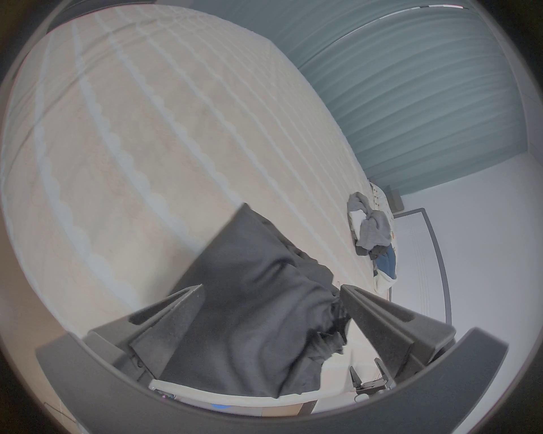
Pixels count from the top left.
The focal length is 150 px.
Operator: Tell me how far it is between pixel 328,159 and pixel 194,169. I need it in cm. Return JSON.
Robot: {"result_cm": 46.5}
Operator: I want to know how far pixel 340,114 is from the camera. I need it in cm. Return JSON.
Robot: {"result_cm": 110.4}
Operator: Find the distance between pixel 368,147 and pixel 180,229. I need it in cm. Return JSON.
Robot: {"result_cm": 167.6}
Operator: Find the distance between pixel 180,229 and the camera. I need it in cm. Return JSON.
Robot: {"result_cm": 12.9}
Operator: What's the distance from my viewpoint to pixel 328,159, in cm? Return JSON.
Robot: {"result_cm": 48.0}
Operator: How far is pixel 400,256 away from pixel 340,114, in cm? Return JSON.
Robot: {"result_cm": 135.9}
